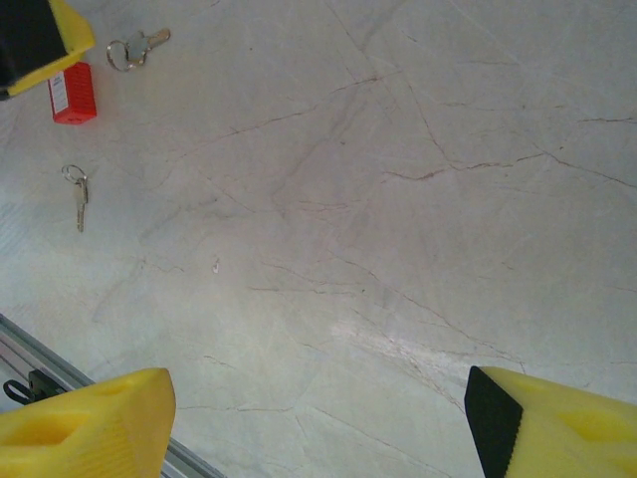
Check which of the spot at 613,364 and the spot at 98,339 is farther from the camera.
The spot at 98,339.
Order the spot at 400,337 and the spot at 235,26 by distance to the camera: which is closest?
The spot at 400,337.
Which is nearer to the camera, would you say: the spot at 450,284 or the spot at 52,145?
The spot at 450,284.
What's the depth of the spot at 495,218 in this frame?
16.3 centimetres.
